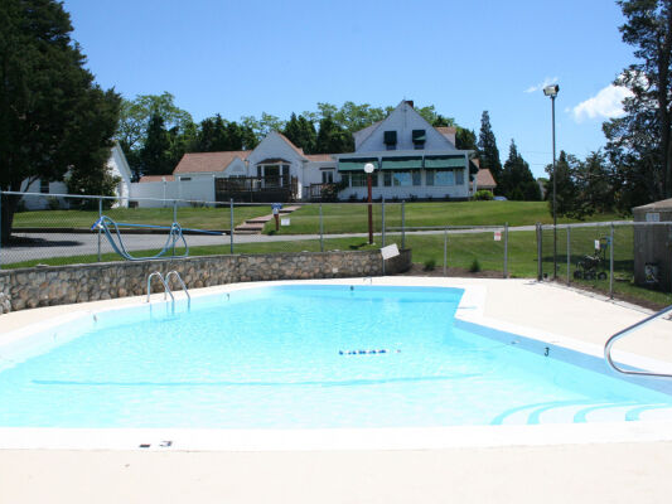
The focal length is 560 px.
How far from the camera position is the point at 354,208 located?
3501 cm

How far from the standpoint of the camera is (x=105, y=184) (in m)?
37.0

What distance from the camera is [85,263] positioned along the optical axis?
12.5 metres

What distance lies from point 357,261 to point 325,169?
27.8 m

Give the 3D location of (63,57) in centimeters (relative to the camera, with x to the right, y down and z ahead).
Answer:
(-1074, -768, 2187)

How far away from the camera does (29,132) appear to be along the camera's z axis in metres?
21.2

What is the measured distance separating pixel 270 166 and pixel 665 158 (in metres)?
26.8

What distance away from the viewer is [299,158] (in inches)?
1683

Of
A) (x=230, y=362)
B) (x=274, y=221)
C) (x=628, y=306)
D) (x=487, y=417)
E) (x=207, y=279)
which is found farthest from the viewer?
(x=274, y=221)

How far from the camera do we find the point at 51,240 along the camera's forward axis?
14.2 meters

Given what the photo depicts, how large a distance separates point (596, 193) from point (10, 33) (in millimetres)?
24963

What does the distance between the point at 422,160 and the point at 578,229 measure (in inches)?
588

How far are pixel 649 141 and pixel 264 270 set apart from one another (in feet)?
64.1

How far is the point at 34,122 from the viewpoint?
21345 mm

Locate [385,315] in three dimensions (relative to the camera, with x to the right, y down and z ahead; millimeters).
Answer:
(1066, 1382, 12095)

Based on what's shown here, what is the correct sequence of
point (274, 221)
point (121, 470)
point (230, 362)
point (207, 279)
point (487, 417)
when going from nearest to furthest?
point (121, 470) < point (487, 417) < point (230, 362) < point (207, 279) < point (274, 221)

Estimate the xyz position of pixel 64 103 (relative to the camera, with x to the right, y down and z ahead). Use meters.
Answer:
(-10.57, -5.78, 21.62)

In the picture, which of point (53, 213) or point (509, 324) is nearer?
point (509, 324)

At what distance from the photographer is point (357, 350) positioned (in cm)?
878

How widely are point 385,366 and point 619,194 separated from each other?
2241 centimetres

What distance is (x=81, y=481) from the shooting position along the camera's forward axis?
3.11 meters

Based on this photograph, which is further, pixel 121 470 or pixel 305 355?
pixel 305 355

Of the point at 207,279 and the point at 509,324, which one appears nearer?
the point at 509,324
